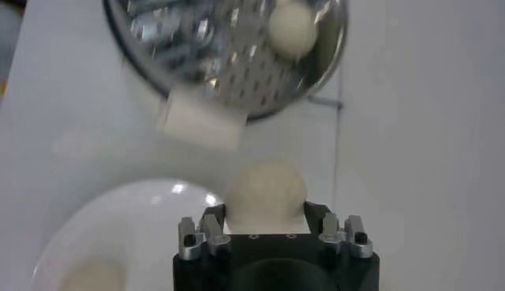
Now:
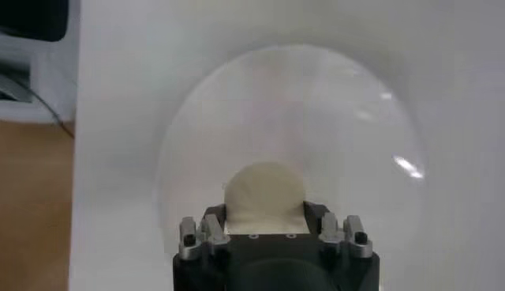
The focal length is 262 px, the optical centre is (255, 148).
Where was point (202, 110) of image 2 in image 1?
[73, 252]
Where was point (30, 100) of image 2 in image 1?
out of view
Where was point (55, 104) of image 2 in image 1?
out of view
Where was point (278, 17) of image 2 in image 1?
[146, 179]
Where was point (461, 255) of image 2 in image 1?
out of view
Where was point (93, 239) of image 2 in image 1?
out of view
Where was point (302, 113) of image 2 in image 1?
[157, 249]
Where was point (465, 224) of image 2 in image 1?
out of view
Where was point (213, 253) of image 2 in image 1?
on the gripper
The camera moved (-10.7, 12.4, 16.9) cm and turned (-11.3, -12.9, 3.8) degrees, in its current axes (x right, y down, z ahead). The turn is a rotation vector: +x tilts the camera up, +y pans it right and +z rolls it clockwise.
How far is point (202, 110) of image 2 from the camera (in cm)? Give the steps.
Match in image 1: (73, 252)
Lens distortion: small
With the camera's turn undone = (73, 252) rotated by (11.3, 12.9, -3.8) degrees = (161, 196)
Parallax in y = 196 − 110 = 86 px
Pixels from centre = 196 − 148 = 48 px
Depth = (focal length × move down − pixels from centre × move ahead) ÷ parallax = (262 × 12.4 − 48 × 16.9) ÷ 86 = (3248.8 − 811.2) ÷ 86 = 2437.6 ÷ 86 = 28.3 cm
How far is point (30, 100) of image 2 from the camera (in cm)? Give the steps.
Match in image 1: out of view, so can't triangulate
Depth ≈ 73.1 cm
